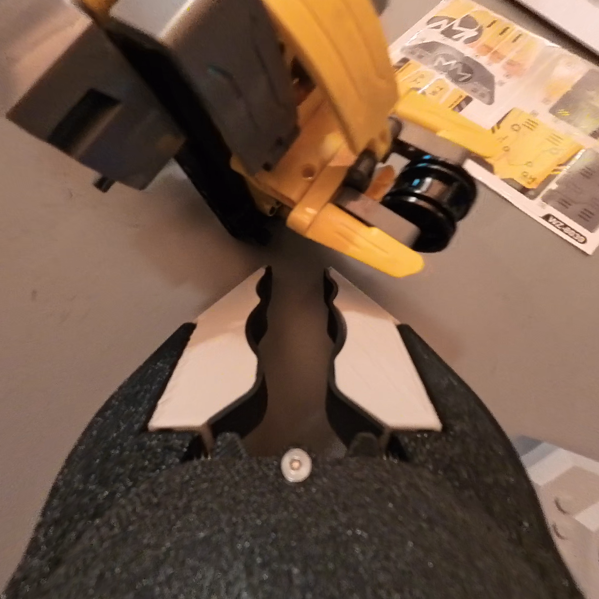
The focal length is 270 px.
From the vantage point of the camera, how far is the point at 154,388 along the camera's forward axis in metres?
0.072

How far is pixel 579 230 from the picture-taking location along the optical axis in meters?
0.154

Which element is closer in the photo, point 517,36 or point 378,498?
point 378,498

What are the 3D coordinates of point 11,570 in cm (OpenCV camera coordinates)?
(-14.1, 13.3, 13.5)

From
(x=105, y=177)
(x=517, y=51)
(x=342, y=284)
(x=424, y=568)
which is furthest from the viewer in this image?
(x=517, y=51)

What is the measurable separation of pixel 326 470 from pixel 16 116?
86 millimetres

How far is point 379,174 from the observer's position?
0.338 feet

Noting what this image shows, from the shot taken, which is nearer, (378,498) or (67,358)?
(378,498)

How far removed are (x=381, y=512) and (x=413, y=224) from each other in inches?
3.35

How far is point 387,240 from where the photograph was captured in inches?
3.46

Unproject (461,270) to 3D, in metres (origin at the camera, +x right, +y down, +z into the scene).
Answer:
(0.095, -0.017, 0.154)

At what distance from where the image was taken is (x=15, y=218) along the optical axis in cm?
18.5

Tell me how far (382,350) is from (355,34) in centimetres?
8.5

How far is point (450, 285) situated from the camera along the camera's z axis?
153 mm

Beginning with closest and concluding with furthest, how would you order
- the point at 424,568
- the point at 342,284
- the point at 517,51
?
the point at 424,568 → the point at 342,284 → the point at 517,51

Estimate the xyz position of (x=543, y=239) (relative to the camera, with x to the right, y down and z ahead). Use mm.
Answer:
(143, -35, 155)

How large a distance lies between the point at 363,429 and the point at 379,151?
0.275 feet

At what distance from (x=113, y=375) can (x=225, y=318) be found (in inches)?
4.11

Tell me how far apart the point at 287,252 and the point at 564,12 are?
0.892ft

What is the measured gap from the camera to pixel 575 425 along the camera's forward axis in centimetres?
13.1

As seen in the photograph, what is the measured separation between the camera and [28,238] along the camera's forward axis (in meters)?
0.181

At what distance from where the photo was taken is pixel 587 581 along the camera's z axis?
0.088 metres

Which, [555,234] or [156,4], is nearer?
[156,4]
